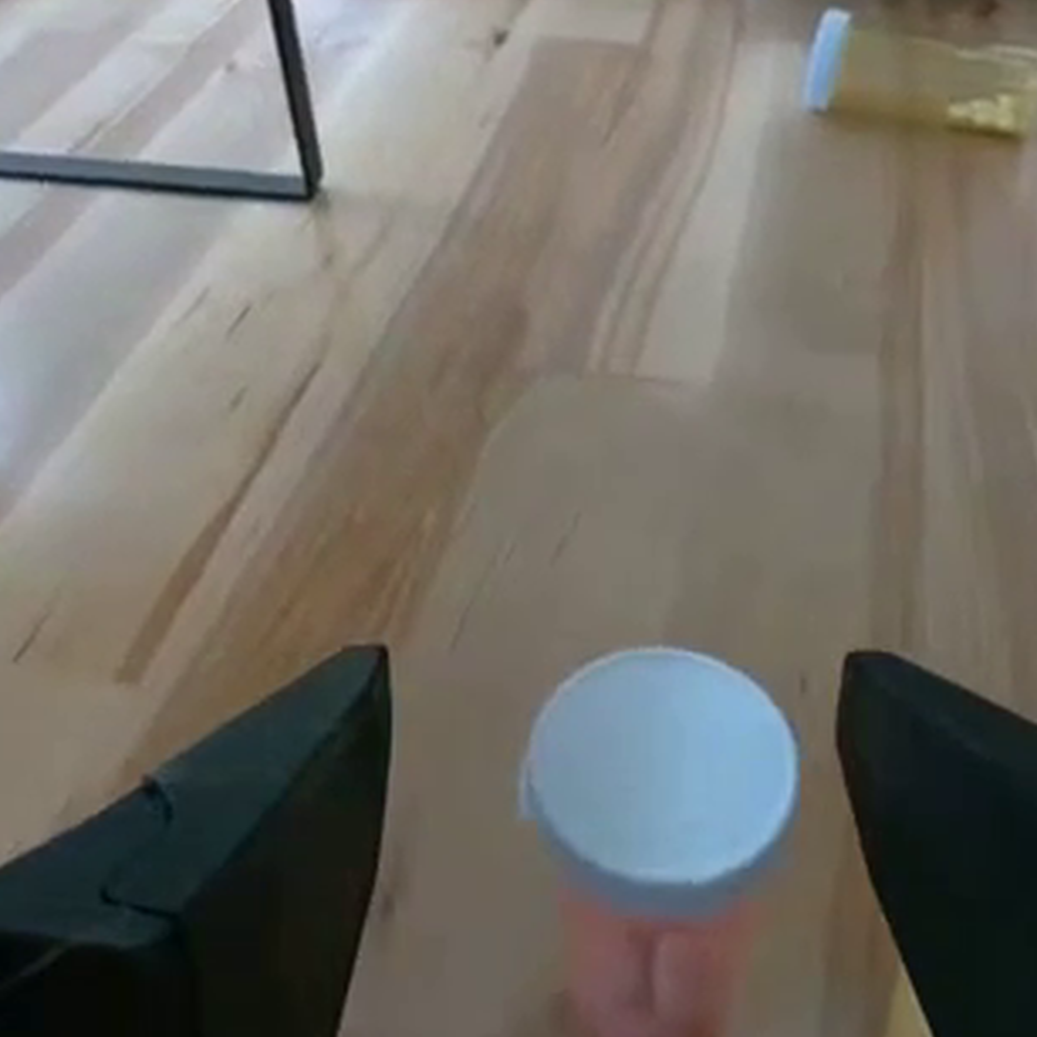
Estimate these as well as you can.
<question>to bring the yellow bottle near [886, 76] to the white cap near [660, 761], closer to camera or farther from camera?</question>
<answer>closer</answer>
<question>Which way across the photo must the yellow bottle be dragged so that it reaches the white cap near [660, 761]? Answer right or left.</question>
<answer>left</answer>
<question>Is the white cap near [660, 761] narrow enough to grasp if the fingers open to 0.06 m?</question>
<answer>Yes.</answer>
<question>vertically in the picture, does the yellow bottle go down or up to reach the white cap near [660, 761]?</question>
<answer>down</answer>
